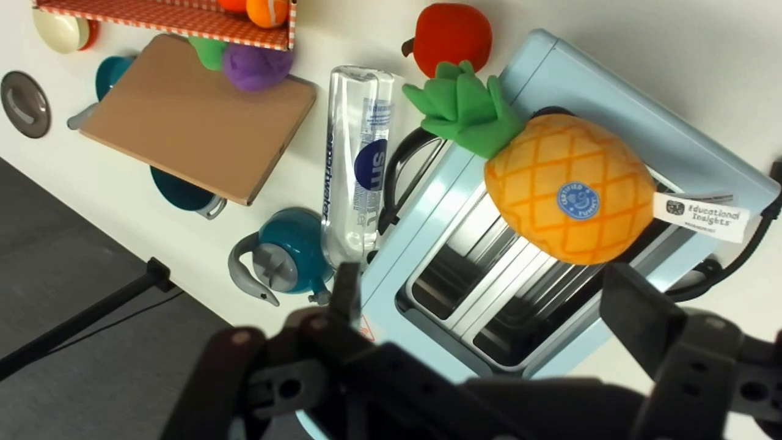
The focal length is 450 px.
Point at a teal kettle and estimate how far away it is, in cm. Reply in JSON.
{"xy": [293, 244], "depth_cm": 59.0}
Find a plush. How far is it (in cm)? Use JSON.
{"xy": [569, 189], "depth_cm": 26.1}
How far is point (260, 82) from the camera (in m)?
0.53
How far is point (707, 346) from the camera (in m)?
0.10
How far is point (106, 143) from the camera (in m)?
0.56
